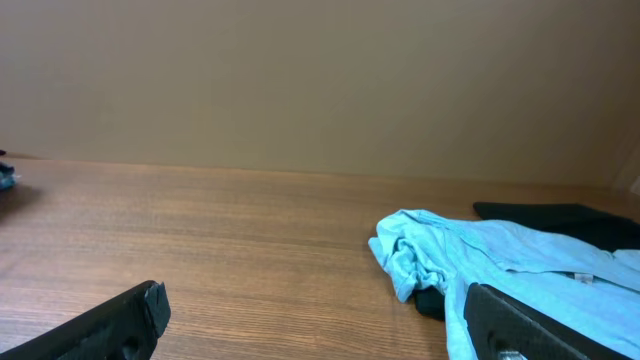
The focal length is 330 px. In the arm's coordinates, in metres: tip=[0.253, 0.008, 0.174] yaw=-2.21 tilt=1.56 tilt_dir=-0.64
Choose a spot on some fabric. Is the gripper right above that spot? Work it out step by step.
Fabric: pixel (436, 251)
Spot straight below the gripper: below the picture
Gap right in the picture: about 0.142 m
Gap up in the picture: about 0.234 m
Picture right, in the arm's axes = (cos(yaw), sin(yaw)) = (cos(-2.21), sin(-2.21)) = (-0.597, -0.803)
Picture up, in the arm's axes = (-sin(yaw), cos(yaw)) = (0.803, -0.597)
Move = gap right * picture right + gap up * picture up = 0.142 * (-0.597, -0.803) + 0.234 * (0.803, -0.597) = (0.103, -0.254) m
New position = tip + move = (0.253, 0.008) + (0.103, -0.254) = (0.356, -0.246) m
Length of the move = sqrt(0.103^2 + (-0.254)^2) = 0.274 m
Lined up (within 0.02 m)? 0.274 >= 0.02, so no
